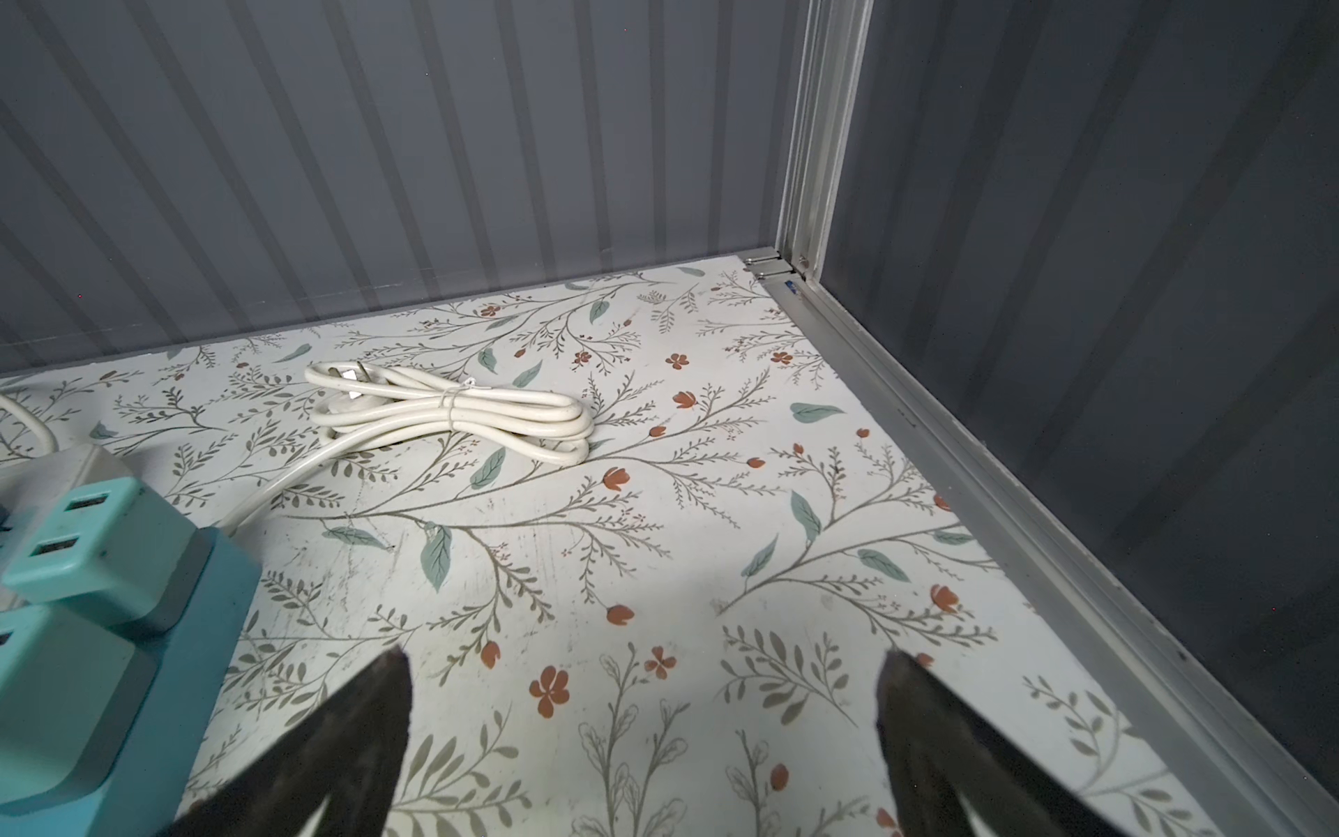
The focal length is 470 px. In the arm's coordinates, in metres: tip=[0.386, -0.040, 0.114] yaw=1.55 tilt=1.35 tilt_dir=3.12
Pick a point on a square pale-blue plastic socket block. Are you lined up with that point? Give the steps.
Square pale-blue plastic socket block: at (100, 556)
Where the gripper would land, going straight down: (650, 814)
Gap right in the image ~ -0.191 m
Gap up in the image ~ 0.058 m
Image right, in the arm's axes = (cos(yaw), sin(yaw)) = (cos(1.55), sin(1.55)) = (0.021, 1.000)
Image up, in the arm's axes = (-sin(yaw), cos(yaw)) = (-1.000, 0.021)
Move = gap right * image right + gap up * image up = -0.191 * (0.021, 1.000) + 0.058 * (-1.000, 0.021) = (-0.062, -0.190) m
Goal = tip + move = (0.386, -0.040) + (-0.062, -0.190) = (0.324, -0.230) m
Distance to move = sqrt((-0.062)**2 + (-0.190)**2) = 0.200 m
Lined up (within 0.02 m)? 0.200 >= 0.02, so no
